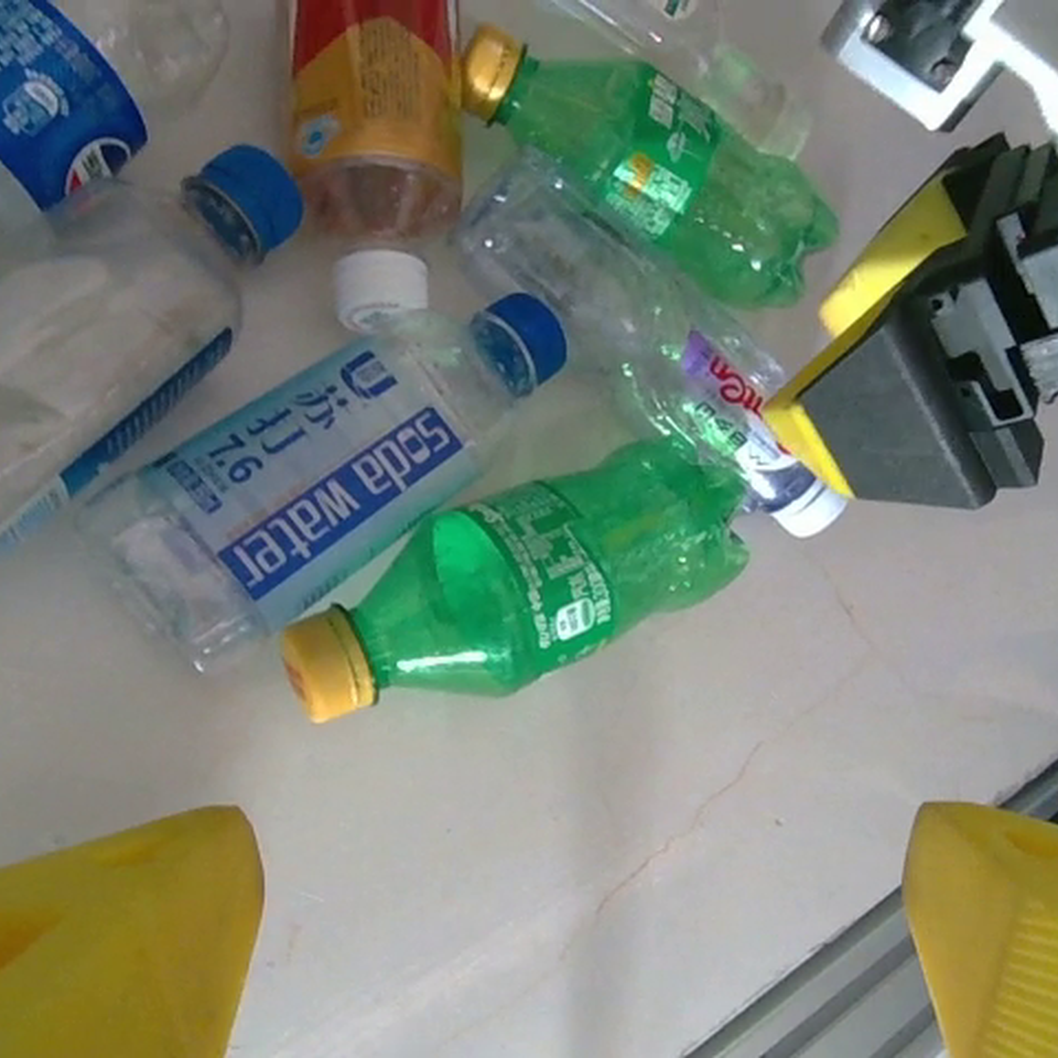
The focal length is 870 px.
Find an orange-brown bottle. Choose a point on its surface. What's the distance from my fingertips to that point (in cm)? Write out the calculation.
Where the fingertips would meet: at (582, 850), depth ≈ 9.4 cm
Orange-brown bottle: at (373, 122), depth ≈ 26.6 cm
Ahead = object depth - fingertip depth = 26.6 - 9.4 = 17.2 cm
Right of the fingertips ≈ -6.1 cm
Down from the fingertips ≈ -16.0 cm
Straight-line distance = √(ahead² + right² + down²) = √(17.2² + (-6.1)² + (-16.0)²) = 24.3 cm
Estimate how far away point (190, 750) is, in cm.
25.8
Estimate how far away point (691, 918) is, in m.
0.325
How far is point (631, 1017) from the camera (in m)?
0.307
